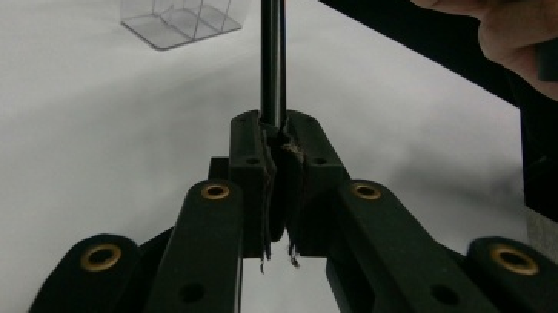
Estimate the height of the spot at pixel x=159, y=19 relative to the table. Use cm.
2.0
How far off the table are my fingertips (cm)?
8.8
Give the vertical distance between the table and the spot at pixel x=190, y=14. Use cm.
2.9
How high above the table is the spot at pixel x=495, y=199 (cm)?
0.0
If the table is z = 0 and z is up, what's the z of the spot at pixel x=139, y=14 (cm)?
1.6
